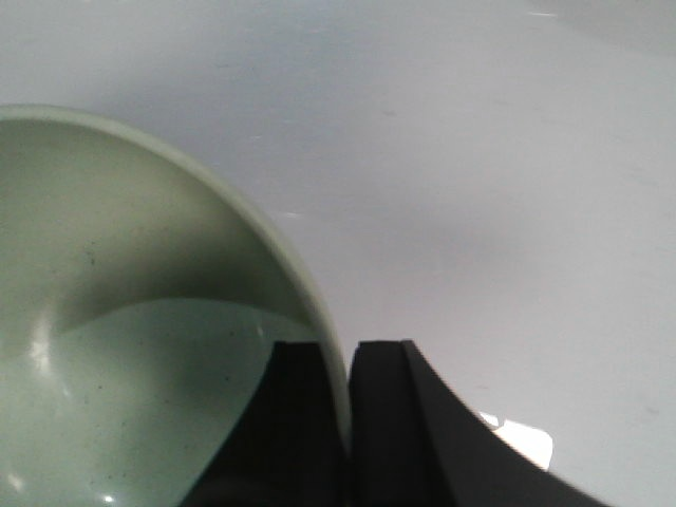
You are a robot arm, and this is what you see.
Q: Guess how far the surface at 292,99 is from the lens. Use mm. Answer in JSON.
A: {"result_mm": 227}
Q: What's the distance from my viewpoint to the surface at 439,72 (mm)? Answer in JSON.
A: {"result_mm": 220}
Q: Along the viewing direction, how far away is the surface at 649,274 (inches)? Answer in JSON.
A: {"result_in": 8.1}
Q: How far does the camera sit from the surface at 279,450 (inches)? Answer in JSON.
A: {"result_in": 3.1}
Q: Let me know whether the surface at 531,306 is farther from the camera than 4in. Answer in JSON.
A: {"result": true}
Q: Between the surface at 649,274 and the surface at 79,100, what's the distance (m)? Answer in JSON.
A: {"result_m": 0.253}
